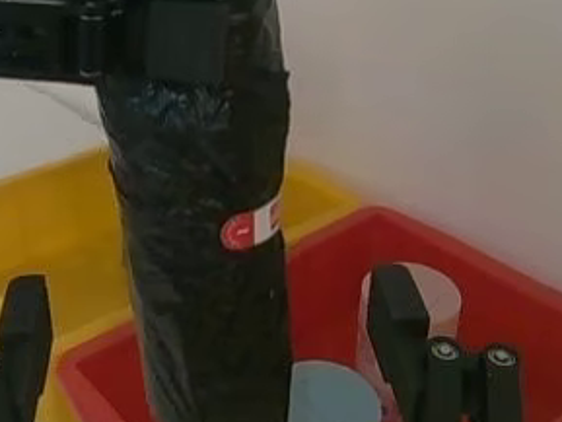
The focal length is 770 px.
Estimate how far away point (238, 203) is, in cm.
19.8
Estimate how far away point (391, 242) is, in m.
0.48
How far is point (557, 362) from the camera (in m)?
0.40
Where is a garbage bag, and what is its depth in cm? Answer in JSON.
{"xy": [195, 148], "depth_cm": 19.0}
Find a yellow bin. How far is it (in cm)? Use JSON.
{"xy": [47, 220], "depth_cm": 55.5}
